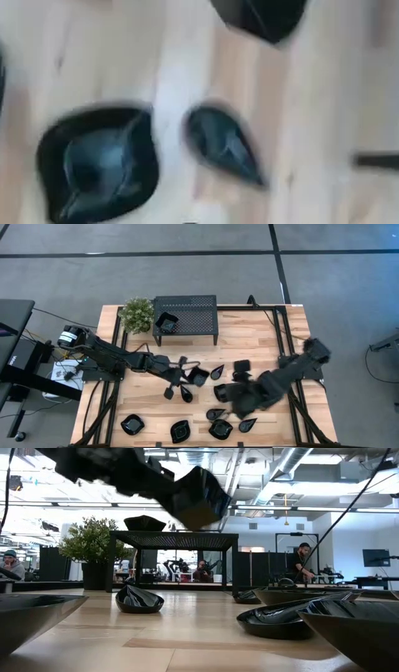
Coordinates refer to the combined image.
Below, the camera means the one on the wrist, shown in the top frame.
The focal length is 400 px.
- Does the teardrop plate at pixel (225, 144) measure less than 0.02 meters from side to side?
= no
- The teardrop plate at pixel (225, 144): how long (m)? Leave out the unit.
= 0.091
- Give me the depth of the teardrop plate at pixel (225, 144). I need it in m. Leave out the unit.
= 0.347
